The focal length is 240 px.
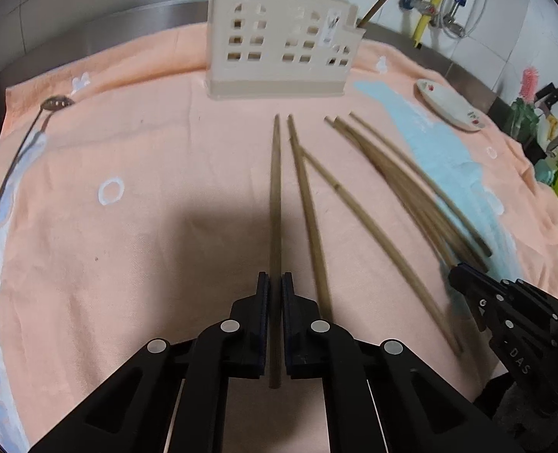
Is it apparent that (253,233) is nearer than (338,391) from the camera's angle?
No

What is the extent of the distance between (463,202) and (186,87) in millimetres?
367

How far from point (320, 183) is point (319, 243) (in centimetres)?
5.6

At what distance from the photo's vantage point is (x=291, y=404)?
10.1cm

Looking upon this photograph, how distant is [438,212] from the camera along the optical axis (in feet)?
0.65

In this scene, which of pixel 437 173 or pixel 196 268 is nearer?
pixel 196 268

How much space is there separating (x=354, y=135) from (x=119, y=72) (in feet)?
1.07

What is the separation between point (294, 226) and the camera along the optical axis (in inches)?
6.37

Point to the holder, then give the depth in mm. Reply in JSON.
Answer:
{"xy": [281, 54], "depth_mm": 212}

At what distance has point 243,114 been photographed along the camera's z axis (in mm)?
225

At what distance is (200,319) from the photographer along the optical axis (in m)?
0.12

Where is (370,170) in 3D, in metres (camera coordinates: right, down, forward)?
(0.087, -0.052, 0.210)

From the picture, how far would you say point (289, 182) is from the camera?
18.2 cm

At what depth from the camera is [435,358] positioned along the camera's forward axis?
0.12 metres

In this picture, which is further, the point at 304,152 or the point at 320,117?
the point at 320,117

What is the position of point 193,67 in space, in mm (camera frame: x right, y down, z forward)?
(-122, -227, 268)

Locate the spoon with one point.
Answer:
[57,104]

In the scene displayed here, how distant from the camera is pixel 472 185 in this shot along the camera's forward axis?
9.63 inches

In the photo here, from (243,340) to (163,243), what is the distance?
9.1cm
